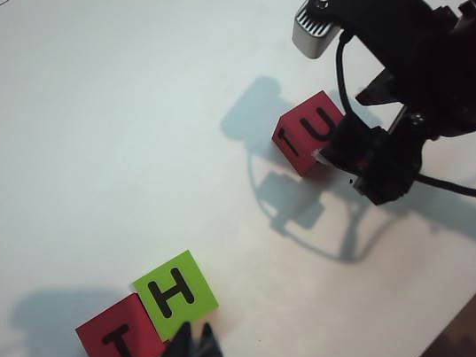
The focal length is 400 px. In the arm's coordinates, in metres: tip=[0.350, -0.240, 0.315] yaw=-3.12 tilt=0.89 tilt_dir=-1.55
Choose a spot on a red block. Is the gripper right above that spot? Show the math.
Red block: at (121, 341)
Spot straight below the gripper: (220, 340)
Offset right in the image ≈ -0.074 m
Offset up in the image ≈ -0.002 m
Image right, in the arm's axes = (cos(yaw), sin(yaw)) = (cos(-3.12), sin(-3.12)) = (-1.000, -0.022)
Image up, in the arm's axes = (-sin(yaw), cos(yaw)) = (0.022, -1.000)
Move = offset right × image right + offset up × image up = -0.074 × (-1.000, -0.022) + (-0.002) × (0.022, -1.000) = (0.074, 0.004) m
Target = tip + move = (0.350, -0.240) + (0.074, 0.004) = (0.424, -0.236) m
Length of the move = √(0.074² + 0.004²) = 0.074 m
Lined up (within 0.02 m)? 0.074 ≥ 0.02, so no
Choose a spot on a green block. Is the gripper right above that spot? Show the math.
Green block: at (176, 296)
Spot straight below the gripper: (220, 340)
Offset right in the image ≈ -0.035 m
Offset up in the image ≈ 0.032 m
Image right, in the arm's axes = (cos(yaw), sin(yaw)) = (cos(-3.12), sin(-3.12)) = (-1.000, -0.022)
Image up, in the arm's axes = (-sin(yaw), cos(yaw)) = (0.022, -1.000)
Move = offset right × image right + offset up × image up = -0.035 × (-1.000, -0.022) + 0.032 × (0.022, -1.000) = (0.036, -0.031) m
Target = tip + move = (0.350, -0.240) + (0.036, -0.031) = (0.386, -0.271) m
Length of the move = √(0.036² + (-0.031)²) = 0.048 m
Lined up (within 0.02 m)? 0.048 ≥ 0.02, so no
